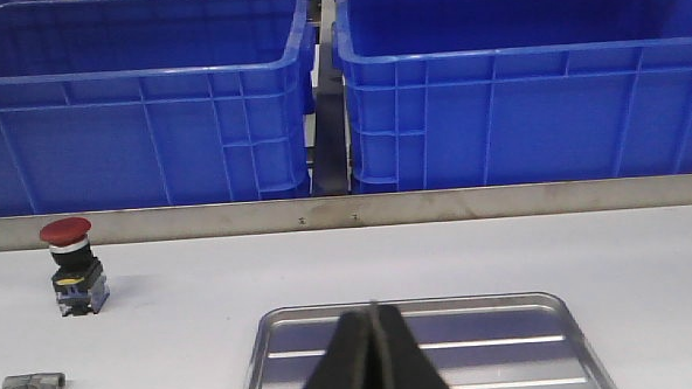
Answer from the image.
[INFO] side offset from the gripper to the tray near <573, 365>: 14 centimetres right.
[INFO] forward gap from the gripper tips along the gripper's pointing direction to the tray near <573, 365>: 24 centimetres.
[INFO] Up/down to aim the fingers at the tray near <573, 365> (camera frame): Down.
